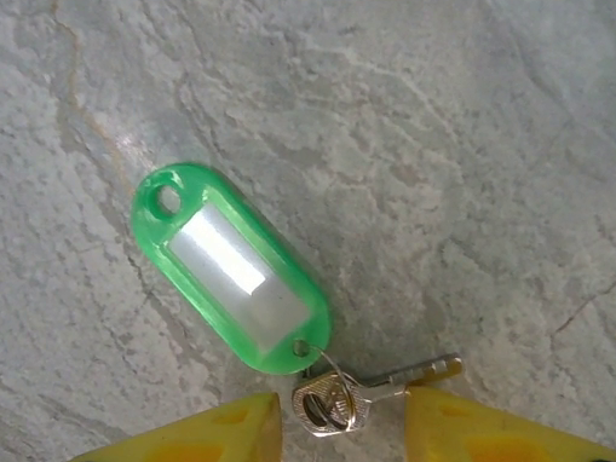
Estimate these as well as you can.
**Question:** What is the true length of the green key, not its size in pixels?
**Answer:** approximately 4.9 centimetres

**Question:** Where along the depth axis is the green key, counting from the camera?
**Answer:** approximately 9.4 centimetres

